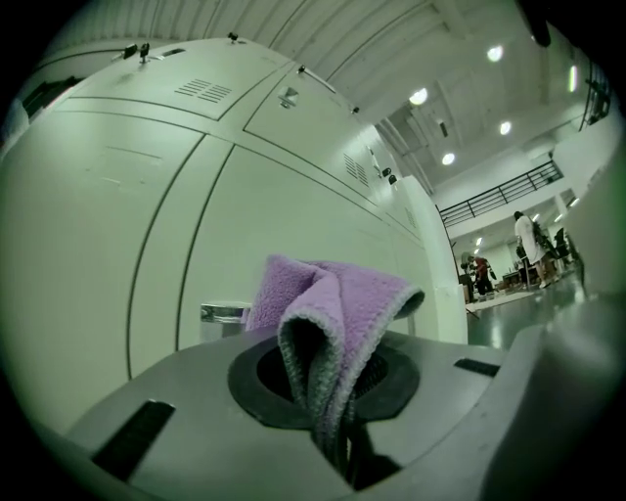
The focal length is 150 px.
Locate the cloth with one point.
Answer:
(333, 302)

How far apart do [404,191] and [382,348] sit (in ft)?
2.055

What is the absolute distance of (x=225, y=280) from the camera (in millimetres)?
86

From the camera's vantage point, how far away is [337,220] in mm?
176

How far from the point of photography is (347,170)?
242mm

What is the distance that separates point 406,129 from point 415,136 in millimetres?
395

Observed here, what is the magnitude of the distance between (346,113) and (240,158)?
1.823 ft

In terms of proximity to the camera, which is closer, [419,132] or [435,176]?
[419,132]

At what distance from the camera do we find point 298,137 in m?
0.184

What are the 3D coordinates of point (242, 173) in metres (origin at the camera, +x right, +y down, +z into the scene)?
(-0.065, -0.066, 0.114)

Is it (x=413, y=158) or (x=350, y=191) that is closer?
(x=350, y=191)

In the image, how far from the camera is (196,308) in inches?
2.75

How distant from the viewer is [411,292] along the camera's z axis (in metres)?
0.061

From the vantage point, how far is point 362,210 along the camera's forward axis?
0.738 feet

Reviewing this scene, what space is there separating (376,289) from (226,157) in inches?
6.10

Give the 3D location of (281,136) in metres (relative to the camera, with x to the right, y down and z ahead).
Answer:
(-0.045, -0.145, 0.161)

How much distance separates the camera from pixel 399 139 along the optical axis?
341.4 centimetres

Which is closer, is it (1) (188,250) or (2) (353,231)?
(1) (188,250)
